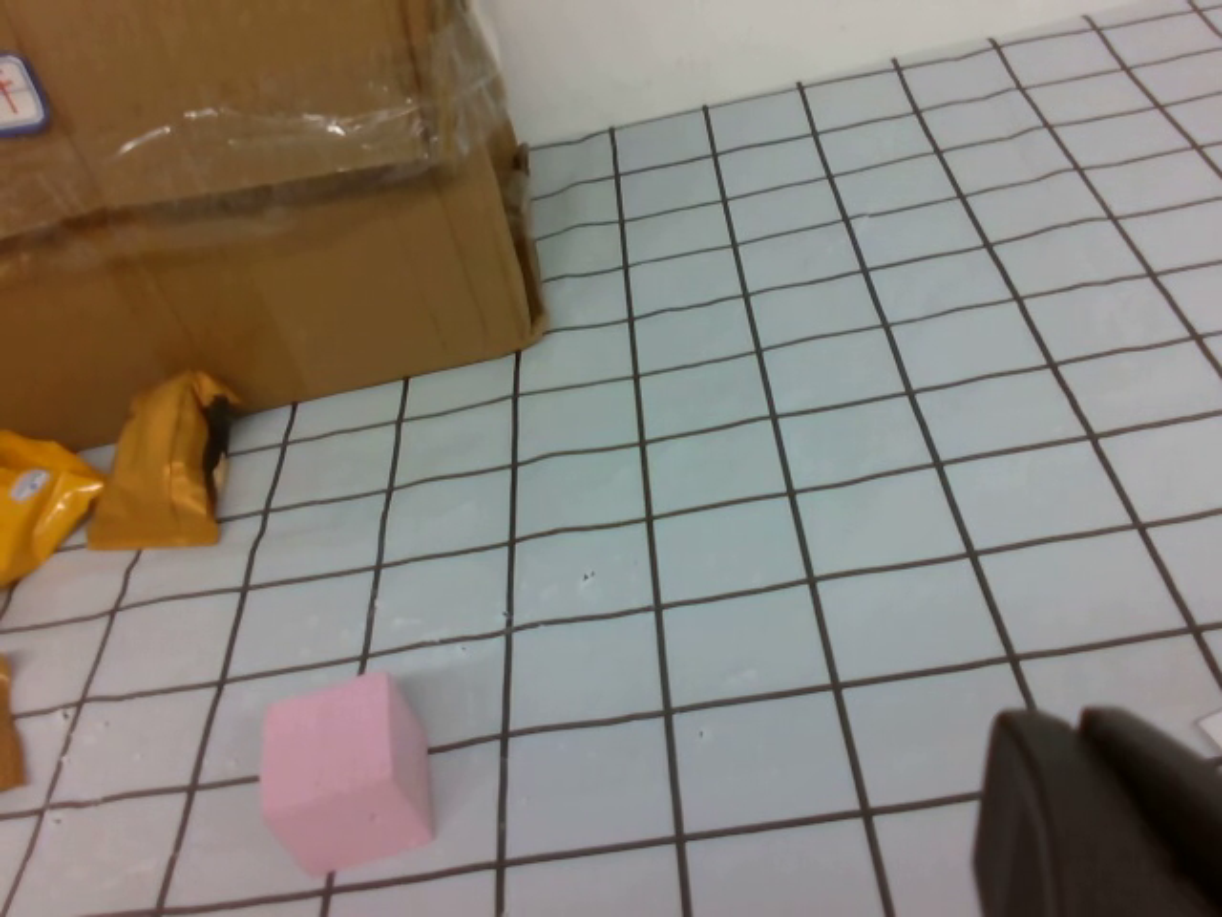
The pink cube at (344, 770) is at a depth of 32.1 cm.
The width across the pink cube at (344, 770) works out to 5.2 cm.
